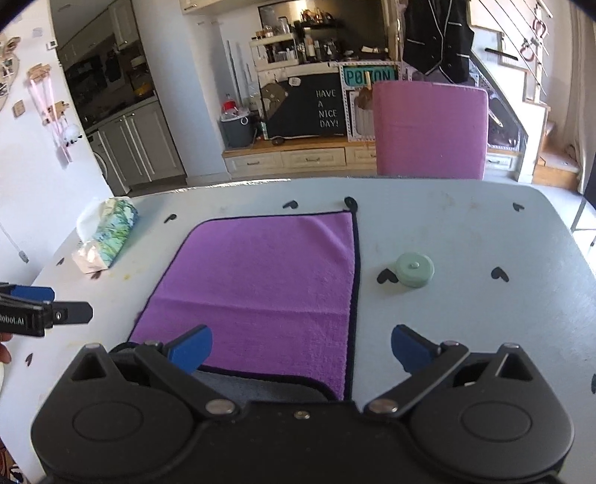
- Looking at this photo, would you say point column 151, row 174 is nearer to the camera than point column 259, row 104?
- No
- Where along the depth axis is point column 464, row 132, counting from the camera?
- Approx. 1.41 metres
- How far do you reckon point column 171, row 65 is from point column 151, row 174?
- Approx. 1.16 metres
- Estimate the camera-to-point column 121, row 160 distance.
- Approx. 2.28 metres
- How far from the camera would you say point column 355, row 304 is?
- Approx. 0.31 metres
